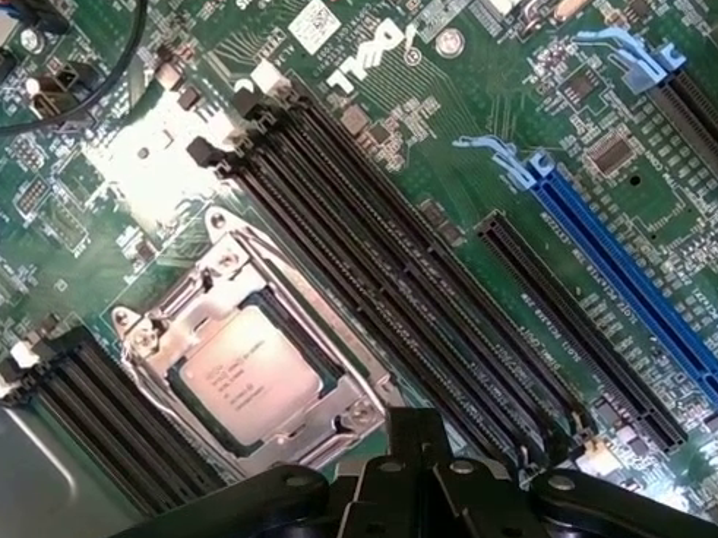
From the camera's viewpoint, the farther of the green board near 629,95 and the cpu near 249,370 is the cpu.
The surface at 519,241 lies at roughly 172 millimetres from the camera.
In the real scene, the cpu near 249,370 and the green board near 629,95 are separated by 147 millimetres, point to point.
